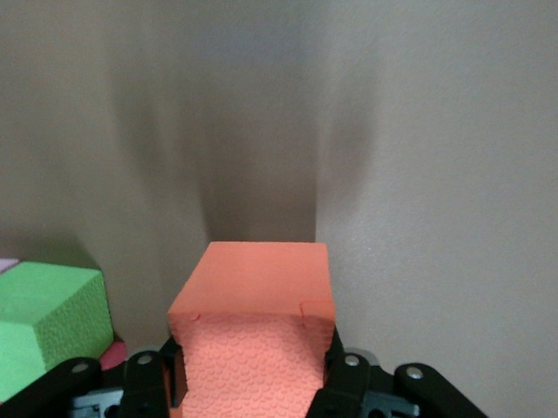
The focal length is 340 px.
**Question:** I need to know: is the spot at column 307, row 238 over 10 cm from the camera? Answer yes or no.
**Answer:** Yes.

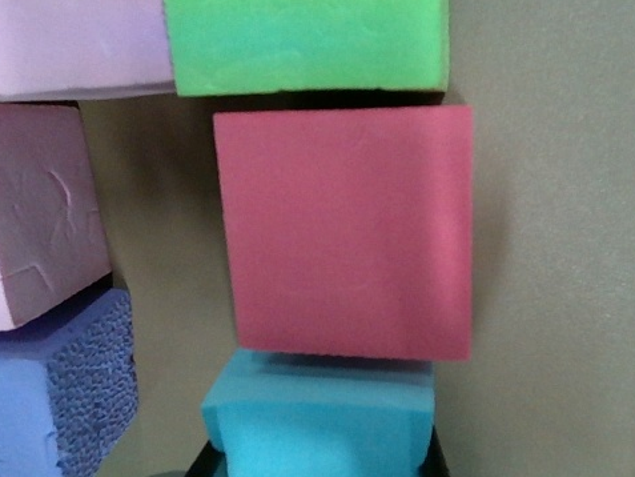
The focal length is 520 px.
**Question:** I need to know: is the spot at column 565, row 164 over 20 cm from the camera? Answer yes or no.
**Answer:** No.

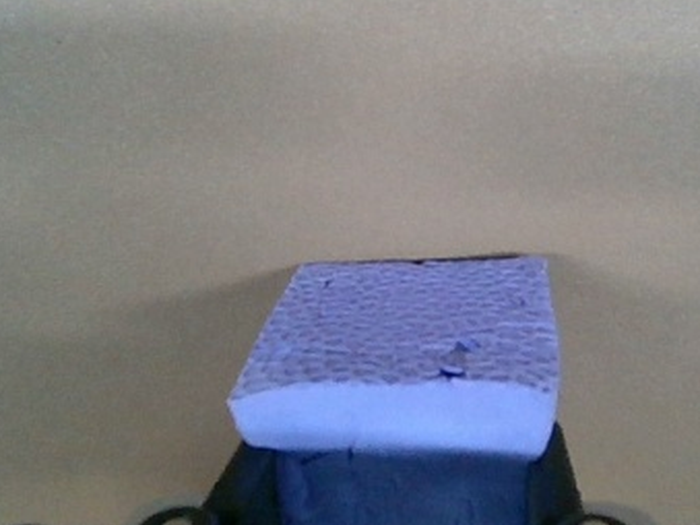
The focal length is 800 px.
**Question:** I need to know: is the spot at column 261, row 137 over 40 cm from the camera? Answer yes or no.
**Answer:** No.

